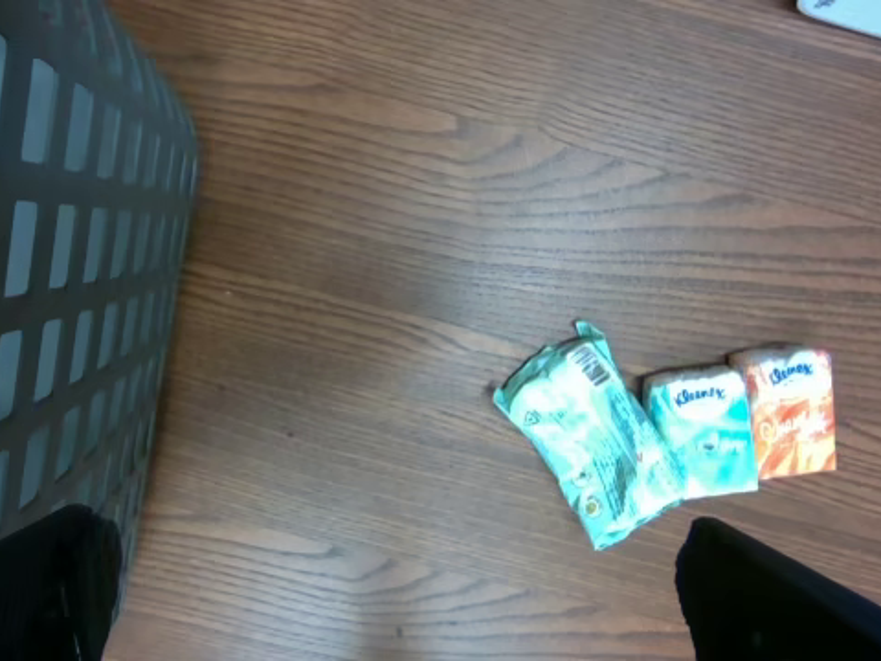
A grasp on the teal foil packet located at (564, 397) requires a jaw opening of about 6.6 centimeters.
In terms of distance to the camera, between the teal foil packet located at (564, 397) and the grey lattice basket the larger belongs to the teal foil packet.
